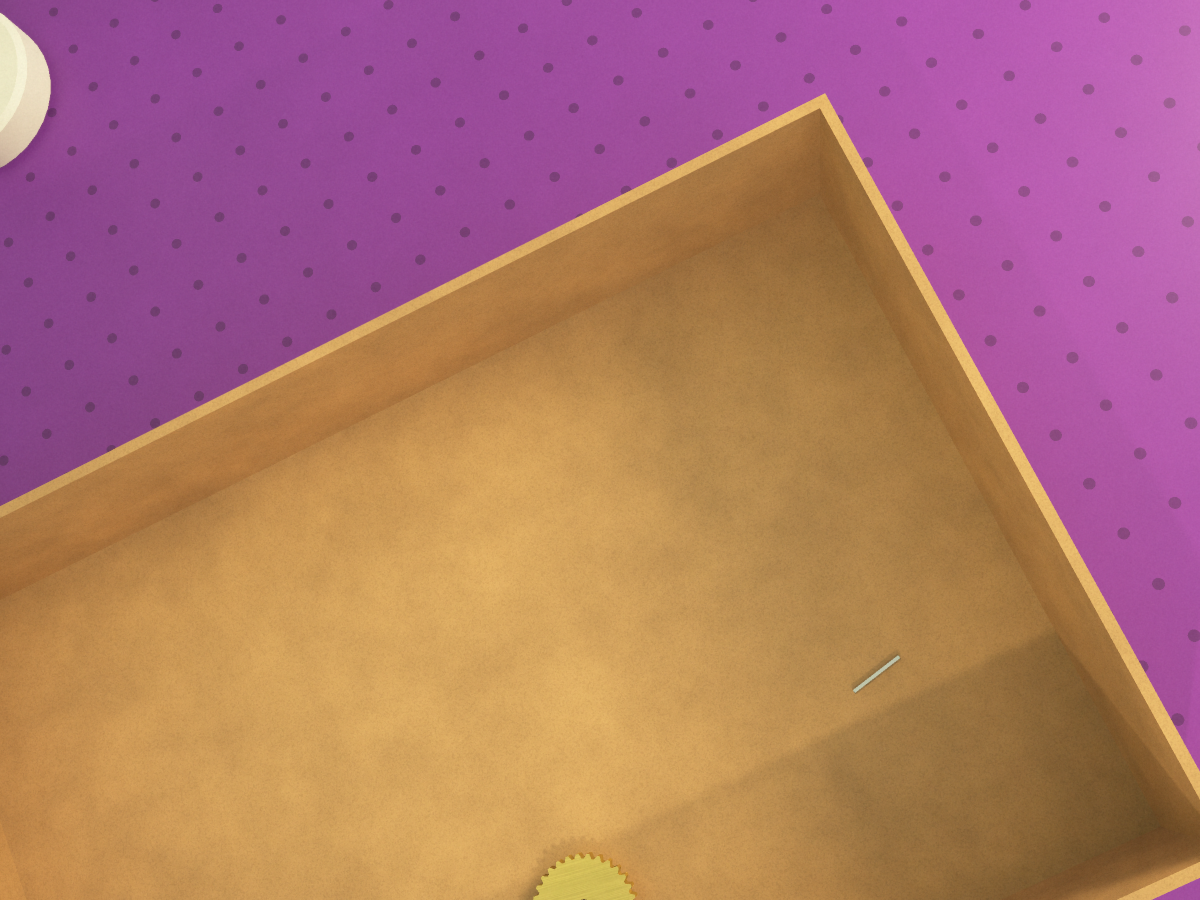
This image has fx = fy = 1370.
<question>Please report the distance between the lens and the surface at (1149, 811).</question>
<answer>About 707 mm.</answer>
<question>Taking depth into account, what's the distance between the surface at (735, 80) and the surface at (181, 605)?</question>
<answer>Looks like 452 mm.</answer>
<question>Next, the distance between the surface at (104, 74) and the surface at (63, 545).</question>
<answer>approx 313 mm</answer>
<question>What's the length of the vector from the surface at (516, 353) to the surface at (1149, 811)?</question>
<answer>Straight line: 423 mm.</answer>
<question>Say whether the surface at (735, 80) is located less than 2000 mm from the camera that shot this. Reply YES or NO.</question>
<answer>YES.</answer>
